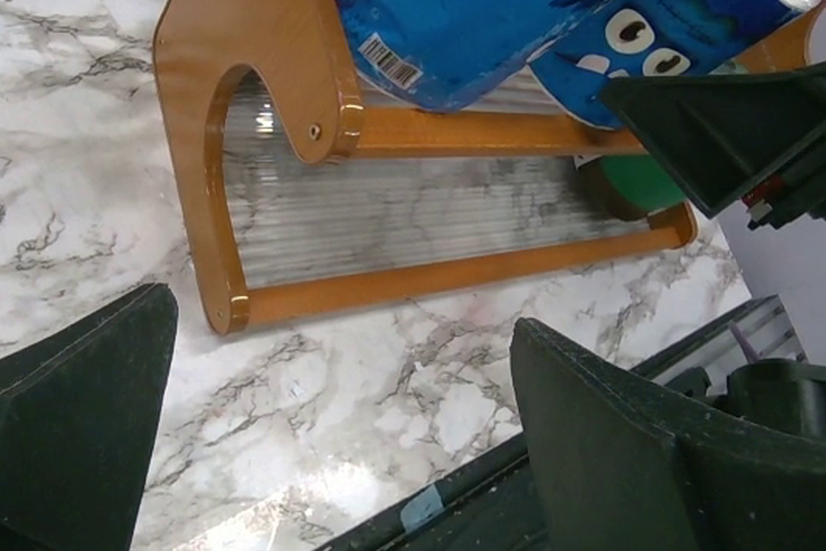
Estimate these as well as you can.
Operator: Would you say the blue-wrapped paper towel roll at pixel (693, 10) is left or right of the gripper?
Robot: right
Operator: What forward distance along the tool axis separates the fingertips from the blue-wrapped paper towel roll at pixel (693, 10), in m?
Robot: around 0.161 meters
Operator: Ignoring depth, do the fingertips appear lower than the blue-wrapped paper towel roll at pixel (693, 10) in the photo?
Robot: yes
